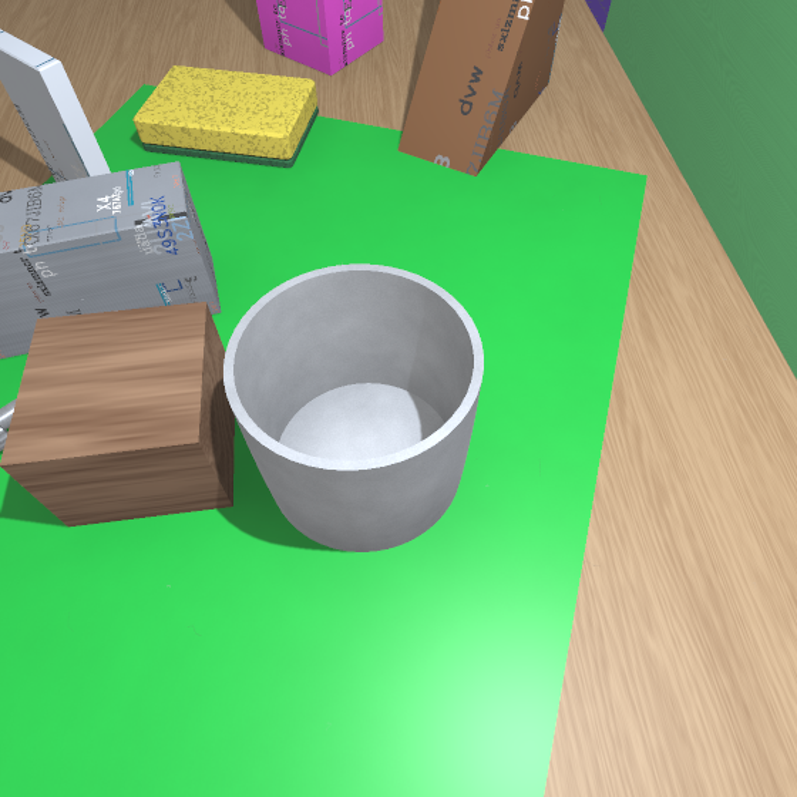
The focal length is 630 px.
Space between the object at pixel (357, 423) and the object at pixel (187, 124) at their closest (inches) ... 7.5
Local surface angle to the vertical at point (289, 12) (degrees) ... 0
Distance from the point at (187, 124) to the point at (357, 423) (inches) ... 10.2
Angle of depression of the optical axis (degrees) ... 56
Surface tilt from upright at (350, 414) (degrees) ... 90
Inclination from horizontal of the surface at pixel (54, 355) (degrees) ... 0
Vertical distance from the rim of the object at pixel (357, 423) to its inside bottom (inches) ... 3.1
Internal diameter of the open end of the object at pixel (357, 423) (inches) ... 3.6
